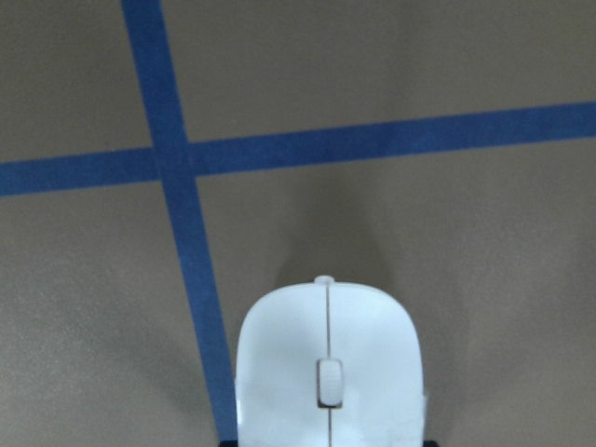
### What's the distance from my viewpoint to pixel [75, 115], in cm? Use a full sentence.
The estimated depth of pixel [75, 115] from the camera is 12.1 cm.

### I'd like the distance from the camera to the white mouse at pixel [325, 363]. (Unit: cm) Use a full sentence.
Seen from the camera, the white mouse at pixel [325, 363] lies at a depth of 12.7 cm.

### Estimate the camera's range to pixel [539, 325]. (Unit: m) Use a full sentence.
Relative to the camera, pixel [539, 325] sits at a depth of 0.144 m.

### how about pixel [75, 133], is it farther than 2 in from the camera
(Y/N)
Y

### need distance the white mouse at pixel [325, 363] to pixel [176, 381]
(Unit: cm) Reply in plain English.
Straight-line distance, the white mouse at pixel [325, 363] to pixel [176, 381]: 5.9 cm.

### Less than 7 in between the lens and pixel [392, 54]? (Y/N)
Y

